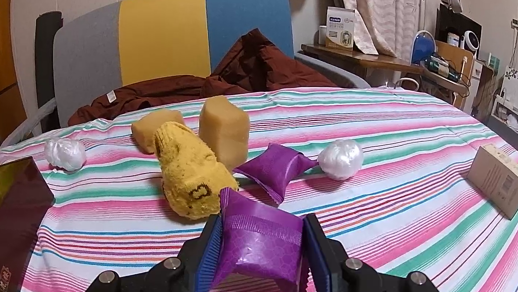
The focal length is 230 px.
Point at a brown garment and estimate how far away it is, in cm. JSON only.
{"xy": [253, 66], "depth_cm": 75.2}
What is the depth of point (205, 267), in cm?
8.1
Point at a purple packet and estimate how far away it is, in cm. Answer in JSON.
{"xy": [278, 164], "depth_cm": 19.5}
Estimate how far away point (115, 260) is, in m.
0.130
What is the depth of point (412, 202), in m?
0.185
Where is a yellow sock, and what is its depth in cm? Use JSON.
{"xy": [194, 179], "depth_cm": 15.0}
